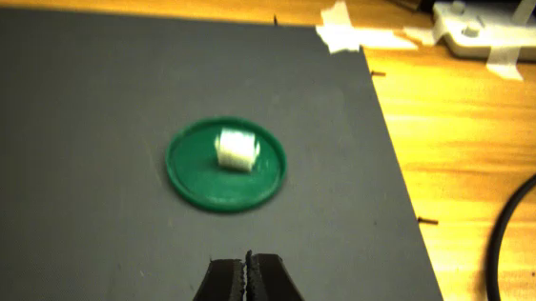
**Question:** How wide does the hand have to open to take the lid near (210, 184) (millimetres)?
**Answer:** 85

**Question:** Estimate depth: the terminal near (235, 149). I need it in millimetres.
**Answer:** 398

**Question:** Distance between the lid near (210, 184) and the terminal near (235, 149) please
I need it in millimetres.
**Answer:** 30

